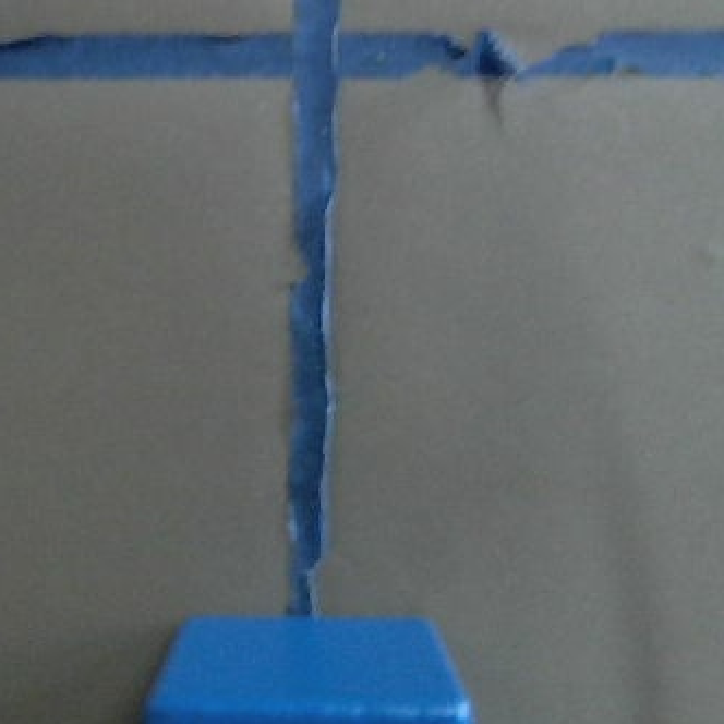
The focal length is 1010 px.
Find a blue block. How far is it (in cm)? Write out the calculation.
Pixel: (245, 683)
Opposite edges: (158, 683), (459, 683)
Apparent span = 459 - 158 = 301 px
Real span: about 4.8 cm
Distance = focal length * real span / apparent span = 1010 * 4.8 / 301 = 16.1 cm
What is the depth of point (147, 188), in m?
0.21
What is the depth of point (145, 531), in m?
0.20
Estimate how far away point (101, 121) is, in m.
0.21
